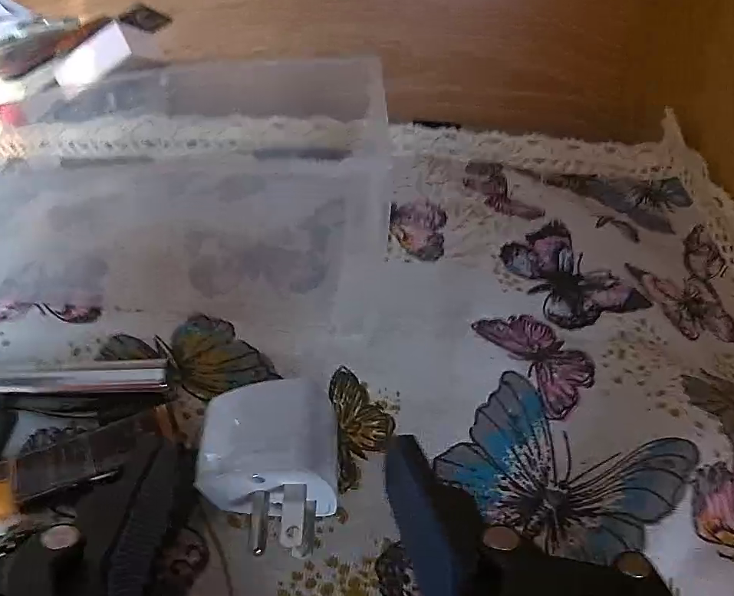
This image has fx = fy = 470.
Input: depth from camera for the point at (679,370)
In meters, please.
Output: Estimated at 0.178 m.
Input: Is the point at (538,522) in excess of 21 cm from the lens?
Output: No
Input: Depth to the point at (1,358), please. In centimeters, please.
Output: Close to 16.4 cm.
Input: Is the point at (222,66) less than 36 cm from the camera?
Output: Yes
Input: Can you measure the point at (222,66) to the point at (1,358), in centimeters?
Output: It comes to 20.9 cm.
